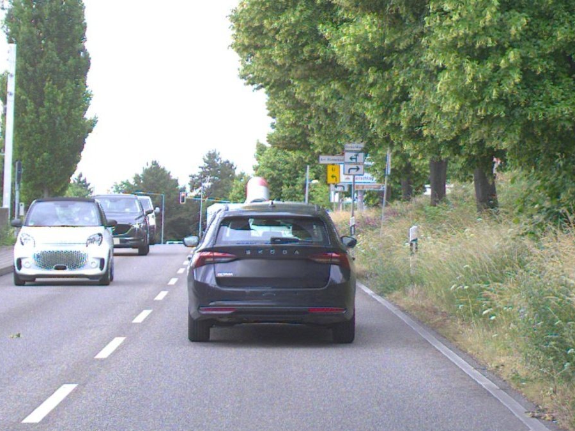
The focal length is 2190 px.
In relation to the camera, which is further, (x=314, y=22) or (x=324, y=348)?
(x=314, y=22)

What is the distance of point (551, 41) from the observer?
2533 centimetres

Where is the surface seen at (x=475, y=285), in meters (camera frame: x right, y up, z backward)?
(2.60, -0.96, -30.33)

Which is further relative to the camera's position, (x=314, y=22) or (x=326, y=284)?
(x=314, y=22)

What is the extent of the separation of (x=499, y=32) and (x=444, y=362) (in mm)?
5369

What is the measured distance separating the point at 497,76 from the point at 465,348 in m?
3.75

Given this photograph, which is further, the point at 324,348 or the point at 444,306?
the point at 444,306

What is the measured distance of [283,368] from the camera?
65.5ft

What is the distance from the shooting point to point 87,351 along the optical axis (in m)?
21.8

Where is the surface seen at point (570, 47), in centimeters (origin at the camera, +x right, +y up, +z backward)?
(326, 192, -2519)

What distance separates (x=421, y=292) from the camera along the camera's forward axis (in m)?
33.8

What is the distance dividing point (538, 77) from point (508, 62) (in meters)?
0.50

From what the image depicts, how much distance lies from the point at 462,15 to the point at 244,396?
37.3 feet

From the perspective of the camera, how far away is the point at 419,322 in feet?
89.5

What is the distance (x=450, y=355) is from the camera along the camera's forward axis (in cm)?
2176

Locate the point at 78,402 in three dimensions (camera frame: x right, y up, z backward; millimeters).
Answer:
(-1557, -1388, -16362)

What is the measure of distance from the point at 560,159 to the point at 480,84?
5680 millimetres

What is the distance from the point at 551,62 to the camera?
25121mm

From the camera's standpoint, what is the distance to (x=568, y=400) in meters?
16.2

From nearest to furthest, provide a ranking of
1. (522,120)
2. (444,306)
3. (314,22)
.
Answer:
(522,120) → (444,306) → (314,22)

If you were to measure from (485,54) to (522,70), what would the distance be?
80 cm

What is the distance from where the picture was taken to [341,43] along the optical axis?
41707 mm

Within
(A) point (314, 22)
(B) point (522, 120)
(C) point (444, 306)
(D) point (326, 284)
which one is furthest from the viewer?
(A) point (314, 22)
